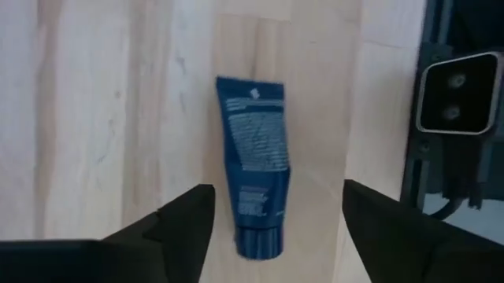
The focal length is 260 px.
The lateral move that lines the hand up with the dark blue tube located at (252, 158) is 1.1 centimeters left.
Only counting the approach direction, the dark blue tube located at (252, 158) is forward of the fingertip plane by 3.0 centimeters.
